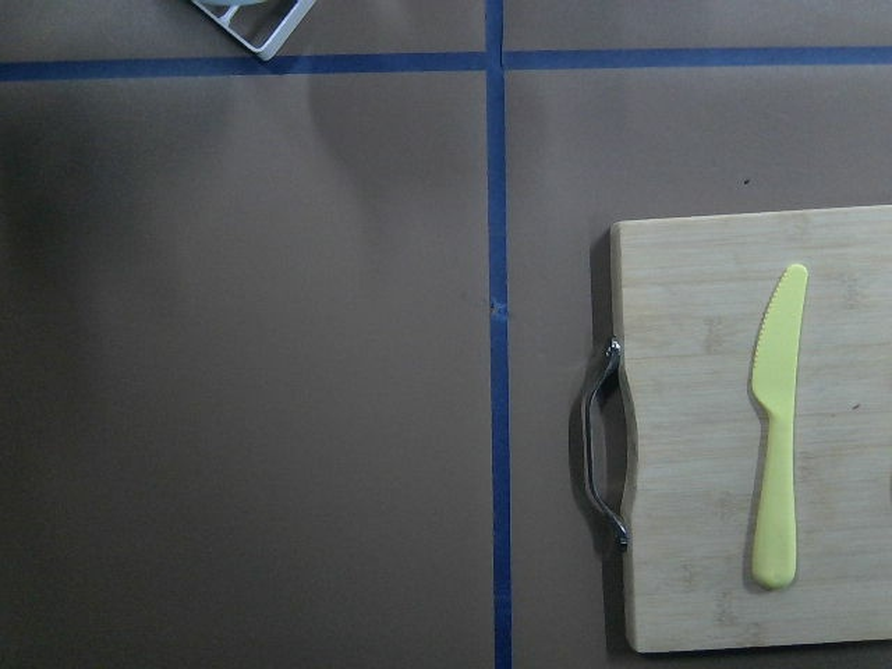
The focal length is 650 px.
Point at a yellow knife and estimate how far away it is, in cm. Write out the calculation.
Pixel: (778, 424)
Endpoints: (769, 588), (781, 278)
Apparent size = sqrt((781 - 769)^2 + (588 - 278)^2) = 310 px
Real size: about 16.4 cm
Distance = focal length * real size / apparent size = 650 * 16.4 / 310 = 34.4 cm
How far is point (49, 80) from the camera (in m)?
0.342
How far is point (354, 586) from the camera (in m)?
0.356
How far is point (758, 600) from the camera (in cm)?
34.4
